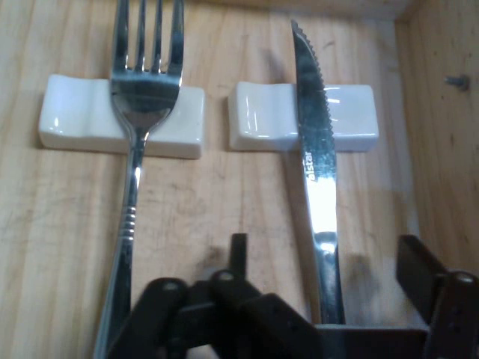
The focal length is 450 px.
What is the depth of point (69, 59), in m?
0.23
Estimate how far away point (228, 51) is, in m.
0.25
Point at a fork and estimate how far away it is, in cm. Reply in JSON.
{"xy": [144, 93], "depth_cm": 20.2}
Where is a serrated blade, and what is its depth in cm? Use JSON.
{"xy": [315, 130], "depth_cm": 22.1}
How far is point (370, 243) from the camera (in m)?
0.22
